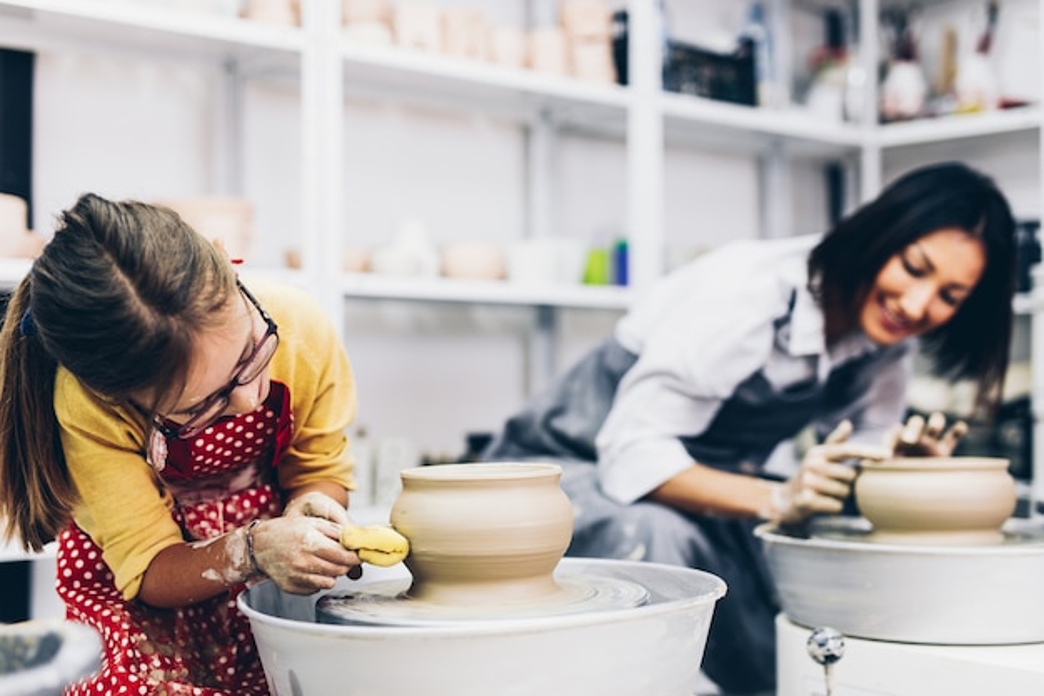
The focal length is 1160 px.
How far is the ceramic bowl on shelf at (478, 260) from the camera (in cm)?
264.8
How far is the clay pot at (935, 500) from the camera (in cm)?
151.9
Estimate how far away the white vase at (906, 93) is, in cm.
347.5
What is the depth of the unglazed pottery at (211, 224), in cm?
224.0
